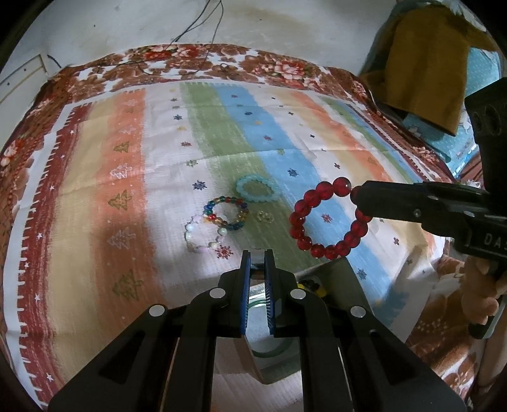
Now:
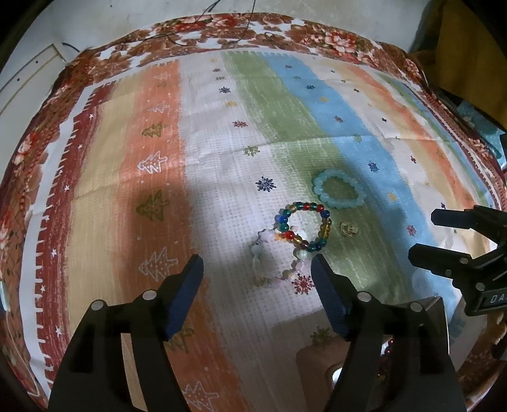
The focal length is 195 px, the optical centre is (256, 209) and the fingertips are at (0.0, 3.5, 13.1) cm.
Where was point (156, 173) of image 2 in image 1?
[123, 178]
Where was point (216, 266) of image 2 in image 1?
[162, 239]
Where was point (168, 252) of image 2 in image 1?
[129, 230]
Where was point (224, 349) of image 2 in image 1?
[164, 295]
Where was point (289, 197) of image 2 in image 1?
[216, 194]
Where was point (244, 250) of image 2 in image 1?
[181, 228]
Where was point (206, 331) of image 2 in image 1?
[152, 283]
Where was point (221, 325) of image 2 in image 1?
[163, 278]
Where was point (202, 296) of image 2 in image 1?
[150, 258]
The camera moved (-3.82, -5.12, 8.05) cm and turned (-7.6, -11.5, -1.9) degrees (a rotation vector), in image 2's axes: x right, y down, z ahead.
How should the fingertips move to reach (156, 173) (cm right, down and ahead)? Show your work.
Match in image 1: (123, 178)
Lens distortion: too large to triangulate
Depth by eye ≈ 21.8 cm
Right of the camera ≈ -12.6 cm
Down from the camera ≈ -4.5 cm
Offset = (right, down, depth) − fingertips = (-12.6, -4.5, 21.8) − (0.0, 3.5, 13.1) = (-12.6, -8.0, 8.7) cm
Between the fingers? no
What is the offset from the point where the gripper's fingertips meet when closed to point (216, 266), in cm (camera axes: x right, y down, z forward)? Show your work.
Match in image 1: (162, 239)
Lens distortion: small
Without the rotation = (162, 239) rotated by (7.6, 11.5, 1.9) degrees = (207, 209)
Parallax in y = 209 − 266 = -57 px
Pixels from centre = 209 − 209 = 0 px
Depth = (focal length × move down − pixels from centre × move ahead) ÷ parallax = (195 × (-5.12) − 0 × 8.05) ÷ (-57) = (-998.4 − 0) ÷ (-57) = -998.4 ÷ (-57) = 17.5 cm
Right of the camera ≈ -3.7 cm
Down from the camera ≈ 5.4 cm
Offset = (right, down, depth) − fingertips = (-3.7, 5.4, 17.5) − (0.0, 3.5, 13.1) = (-3.7, 1.9, 4.4) cm
Between the fingers? no
